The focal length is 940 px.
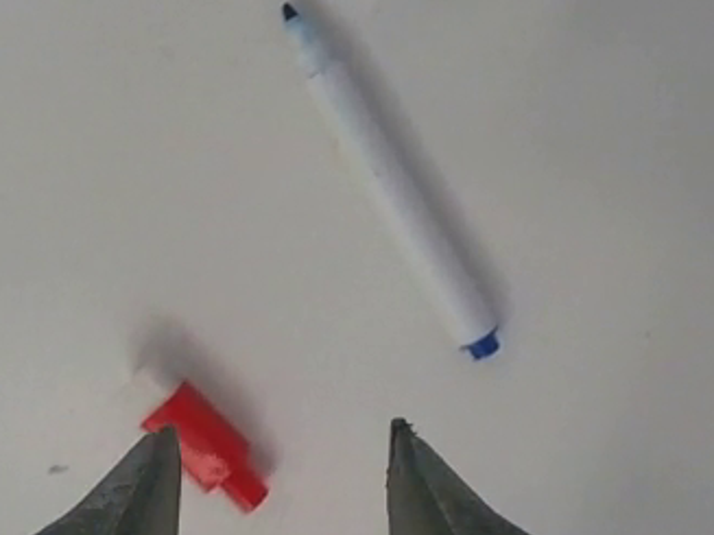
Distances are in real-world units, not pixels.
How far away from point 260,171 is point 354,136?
0.023 meters

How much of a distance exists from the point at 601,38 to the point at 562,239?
42mm

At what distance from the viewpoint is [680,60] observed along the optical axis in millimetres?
200

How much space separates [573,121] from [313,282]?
0.066 metres

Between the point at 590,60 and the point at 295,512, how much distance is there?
125 millimetres

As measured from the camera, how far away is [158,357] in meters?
0.225

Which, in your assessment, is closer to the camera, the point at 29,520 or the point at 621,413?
the point at 621,413

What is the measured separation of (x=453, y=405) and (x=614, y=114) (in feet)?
0.240

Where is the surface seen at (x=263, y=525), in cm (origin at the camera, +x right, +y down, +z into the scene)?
(-2.4, 6.5, 23.3)

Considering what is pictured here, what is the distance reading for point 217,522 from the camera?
0.768 feet

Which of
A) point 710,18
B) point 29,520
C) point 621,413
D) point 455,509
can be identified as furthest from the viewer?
point 29,520

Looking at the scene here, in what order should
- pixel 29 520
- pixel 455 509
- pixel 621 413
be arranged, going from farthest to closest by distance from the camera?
pixel 29 520 > pixel 621 413 > pixel 455 509

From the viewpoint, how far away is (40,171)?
21.7cm

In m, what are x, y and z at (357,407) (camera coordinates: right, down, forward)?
(0.000, 0.034, 0.224)

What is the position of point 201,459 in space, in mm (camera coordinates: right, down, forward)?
(-37, 46, 220)

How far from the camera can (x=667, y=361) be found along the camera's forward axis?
8.44 inches

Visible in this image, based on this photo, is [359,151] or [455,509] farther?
[359,151]

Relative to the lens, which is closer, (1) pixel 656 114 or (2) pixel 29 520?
(1) pixel 656 114

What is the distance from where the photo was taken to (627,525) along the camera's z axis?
0.737 ft

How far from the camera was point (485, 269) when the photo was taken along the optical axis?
21.3 cm

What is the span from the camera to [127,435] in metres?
0.230

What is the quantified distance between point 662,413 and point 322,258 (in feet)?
0.280

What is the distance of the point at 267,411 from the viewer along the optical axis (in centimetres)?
22.6
